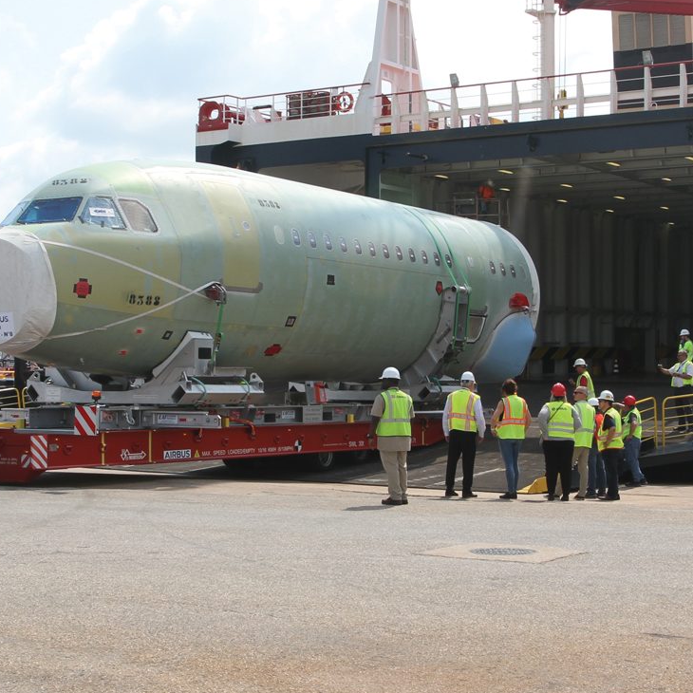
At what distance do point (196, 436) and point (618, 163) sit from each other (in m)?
17.8

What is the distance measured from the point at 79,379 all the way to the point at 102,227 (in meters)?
2.86

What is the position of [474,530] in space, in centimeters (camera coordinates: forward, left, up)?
(1455, -134, -193)

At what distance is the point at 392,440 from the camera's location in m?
18.7

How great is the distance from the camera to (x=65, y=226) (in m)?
19.7

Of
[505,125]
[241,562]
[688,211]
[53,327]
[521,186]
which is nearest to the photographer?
[241,562]

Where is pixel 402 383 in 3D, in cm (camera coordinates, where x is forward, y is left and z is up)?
(2694, -110, -71)

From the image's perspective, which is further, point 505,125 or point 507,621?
point 505,125

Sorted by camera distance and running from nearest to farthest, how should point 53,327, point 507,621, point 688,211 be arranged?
point 507,621
point 53,327
point 688,211

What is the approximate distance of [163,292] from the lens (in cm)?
2055

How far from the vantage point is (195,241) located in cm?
2102

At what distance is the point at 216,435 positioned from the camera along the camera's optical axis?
73.0 ft

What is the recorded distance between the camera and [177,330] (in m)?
21.1

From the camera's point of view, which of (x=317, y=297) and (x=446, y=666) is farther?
(x=317, y=297)

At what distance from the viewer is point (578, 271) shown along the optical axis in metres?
44.4

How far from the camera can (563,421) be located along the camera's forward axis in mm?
20396

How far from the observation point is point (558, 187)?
3952 centimetres

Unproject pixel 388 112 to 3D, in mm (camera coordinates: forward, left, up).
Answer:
(34275, -1048, 5813)

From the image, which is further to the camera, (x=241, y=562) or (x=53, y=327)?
(x=53, y=327)

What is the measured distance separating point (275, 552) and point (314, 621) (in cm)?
351

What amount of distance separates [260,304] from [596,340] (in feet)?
82.9

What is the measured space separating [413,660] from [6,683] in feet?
7.21

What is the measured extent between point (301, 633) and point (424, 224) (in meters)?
19.1
